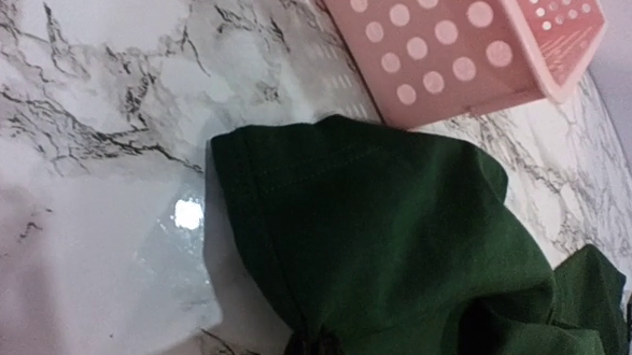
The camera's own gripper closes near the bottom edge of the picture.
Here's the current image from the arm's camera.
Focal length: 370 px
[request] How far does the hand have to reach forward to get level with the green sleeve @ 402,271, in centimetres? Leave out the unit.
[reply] 3.1
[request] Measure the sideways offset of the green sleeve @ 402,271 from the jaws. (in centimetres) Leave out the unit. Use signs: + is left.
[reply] -3.1
